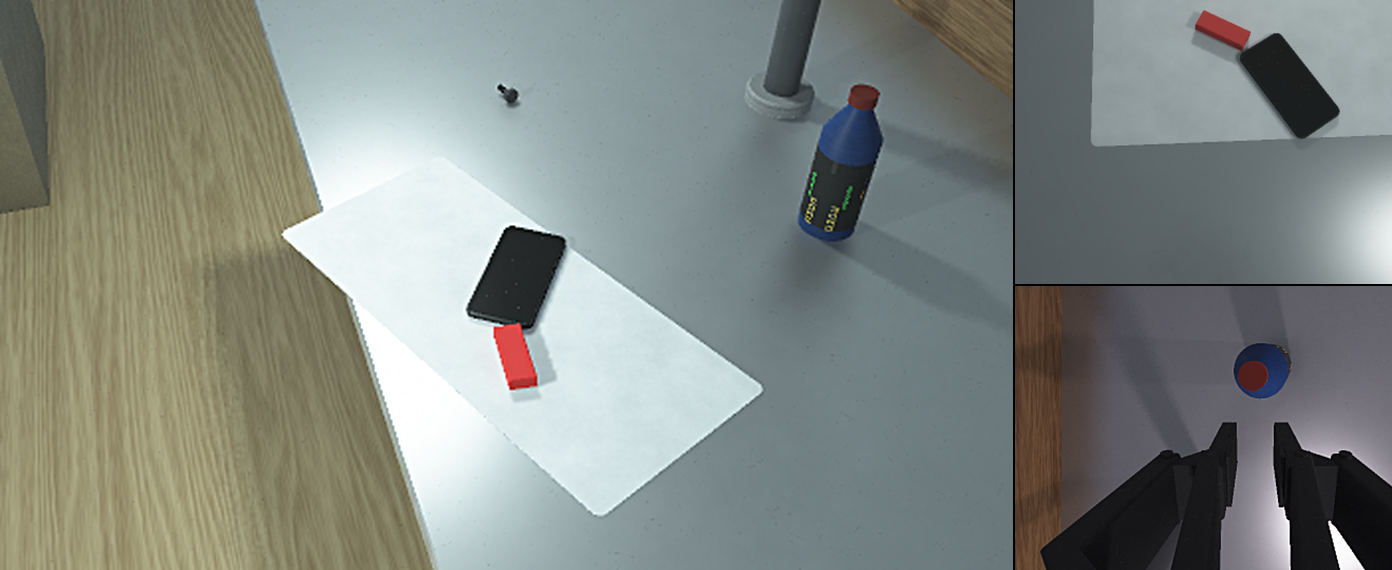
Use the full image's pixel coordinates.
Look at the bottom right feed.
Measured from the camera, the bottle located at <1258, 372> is 27 cm away.
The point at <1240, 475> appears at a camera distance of 51 cm.
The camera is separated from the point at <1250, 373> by 28 cm.
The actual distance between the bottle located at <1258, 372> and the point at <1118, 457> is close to 40 cm.
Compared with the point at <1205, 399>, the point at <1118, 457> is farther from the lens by 10 cm.
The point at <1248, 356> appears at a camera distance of 31 cm.
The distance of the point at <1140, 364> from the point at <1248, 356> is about 27 cm.
